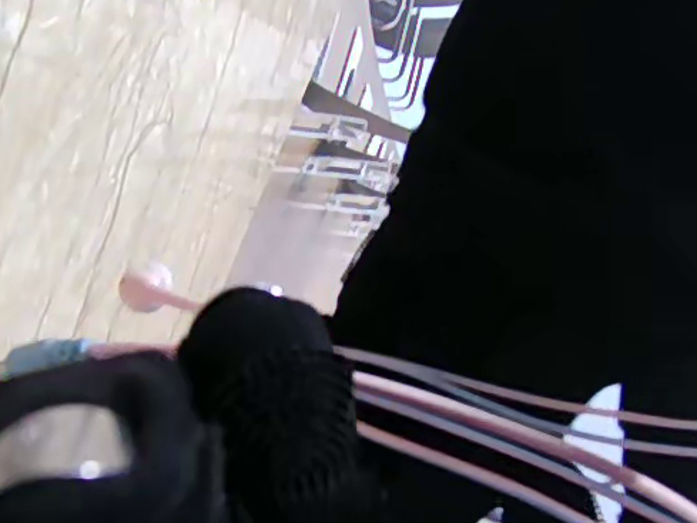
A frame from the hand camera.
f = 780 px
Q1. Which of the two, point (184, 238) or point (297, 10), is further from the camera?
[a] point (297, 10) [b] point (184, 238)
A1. [a] point (297, 10)

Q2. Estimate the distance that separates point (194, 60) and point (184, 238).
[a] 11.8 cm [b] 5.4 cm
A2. [a] 11.8 cm

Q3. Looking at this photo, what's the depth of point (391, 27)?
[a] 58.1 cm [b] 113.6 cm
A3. [b] 113.6 cm

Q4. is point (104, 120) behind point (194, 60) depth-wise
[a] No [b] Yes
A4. [a] No

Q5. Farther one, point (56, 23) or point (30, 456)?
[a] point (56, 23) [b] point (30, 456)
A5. [a] point (56, 23)

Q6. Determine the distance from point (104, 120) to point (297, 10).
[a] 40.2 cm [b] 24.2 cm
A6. [a] 40.2 cm

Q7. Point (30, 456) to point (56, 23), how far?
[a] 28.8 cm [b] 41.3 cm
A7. [a] 28.8 cm

